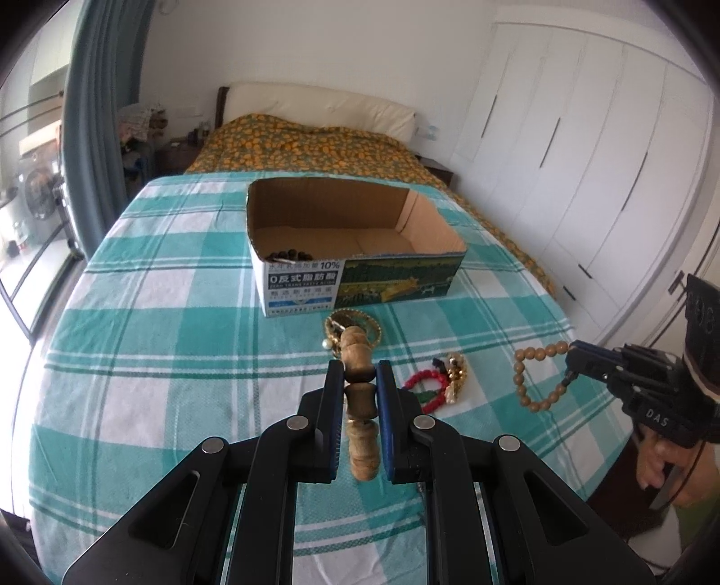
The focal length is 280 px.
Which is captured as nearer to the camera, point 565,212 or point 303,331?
point 303,331

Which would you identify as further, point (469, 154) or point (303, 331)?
point (469, 154)

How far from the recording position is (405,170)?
6.306 feet

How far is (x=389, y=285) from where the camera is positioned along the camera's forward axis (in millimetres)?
353

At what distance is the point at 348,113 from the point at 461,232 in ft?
6.39

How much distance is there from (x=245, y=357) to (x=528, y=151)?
2.49m

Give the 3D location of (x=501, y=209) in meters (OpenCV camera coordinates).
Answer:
(1.281, -0.791, 2.167)

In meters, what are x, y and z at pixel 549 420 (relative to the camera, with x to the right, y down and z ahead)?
(0.255, 0.163, 0.278)

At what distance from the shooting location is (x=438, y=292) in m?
0.41

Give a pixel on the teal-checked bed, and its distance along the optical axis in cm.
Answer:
(157, 324), 26.4 cm

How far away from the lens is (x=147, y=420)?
0.18m

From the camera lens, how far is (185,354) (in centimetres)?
24.9

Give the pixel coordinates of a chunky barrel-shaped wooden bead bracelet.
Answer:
(360,405)

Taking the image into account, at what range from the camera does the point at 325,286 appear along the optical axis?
31.4cm

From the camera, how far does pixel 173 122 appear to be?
1620 millimetres

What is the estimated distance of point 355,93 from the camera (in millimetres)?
1901

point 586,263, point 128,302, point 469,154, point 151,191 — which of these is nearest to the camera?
point 128,302

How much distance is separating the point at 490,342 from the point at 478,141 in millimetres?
2703

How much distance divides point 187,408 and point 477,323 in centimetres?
38.9

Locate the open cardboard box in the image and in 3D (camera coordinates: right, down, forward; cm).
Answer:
(360, 279), at (0.3, -2.2, 32.5)
